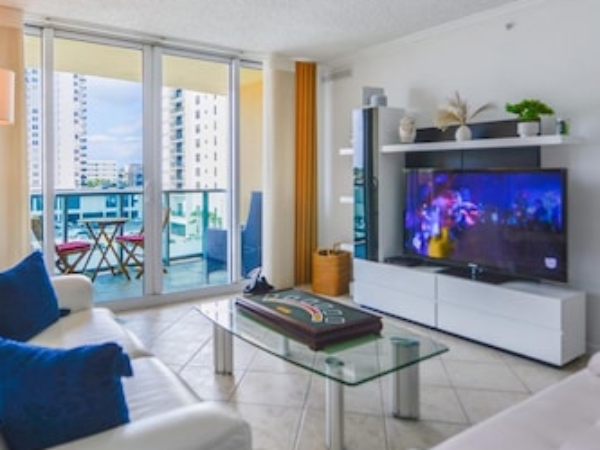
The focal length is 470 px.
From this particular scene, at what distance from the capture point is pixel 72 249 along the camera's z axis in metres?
4.00

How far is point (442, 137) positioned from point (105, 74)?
2.85 metres

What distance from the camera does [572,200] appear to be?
10.5ft

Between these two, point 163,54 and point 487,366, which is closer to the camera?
point 487,366

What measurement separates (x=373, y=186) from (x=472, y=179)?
0.80 metres

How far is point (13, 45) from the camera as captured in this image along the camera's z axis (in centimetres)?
315

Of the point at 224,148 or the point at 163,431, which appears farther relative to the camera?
the point at 224,148

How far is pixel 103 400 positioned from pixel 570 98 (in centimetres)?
327

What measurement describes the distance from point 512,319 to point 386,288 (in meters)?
0.98

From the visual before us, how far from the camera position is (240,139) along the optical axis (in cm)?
463

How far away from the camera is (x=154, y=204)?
4.05 metres

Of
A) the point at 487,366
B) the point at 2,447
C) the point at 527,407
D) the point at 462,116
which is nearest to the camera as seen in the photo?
the point at 2,447

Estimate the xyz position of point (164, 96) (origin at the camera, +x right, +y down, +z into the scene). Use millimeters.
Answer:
(-1225, -1171, 4079)

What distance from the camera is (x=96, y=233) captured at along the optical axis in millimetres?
4304

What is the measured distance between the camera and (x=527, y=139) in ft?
9.95

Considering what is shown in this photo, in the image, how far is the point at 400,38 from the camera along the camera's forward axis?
13.4 feet

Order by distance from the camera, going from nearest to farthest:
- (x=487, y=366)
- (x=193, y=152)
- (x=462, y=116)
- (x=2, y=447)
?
(x=2, y=447) → (x=487, y=366) → (x=462, y=116) → (x=193, y=152)

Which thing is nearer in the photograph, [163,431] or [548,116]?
[163,431]

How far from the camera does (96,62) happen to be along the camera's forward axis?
3.81 m

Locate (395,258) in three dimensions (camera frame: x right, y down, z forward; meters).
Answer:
(0.76, 0.25, 3.91)

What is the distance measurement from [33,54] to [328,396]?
3363 millimetres

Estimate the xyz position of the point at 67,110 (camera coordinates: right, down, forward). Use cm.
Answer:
(-190, -94, 365)

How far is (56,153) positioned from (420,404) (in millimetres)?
3146
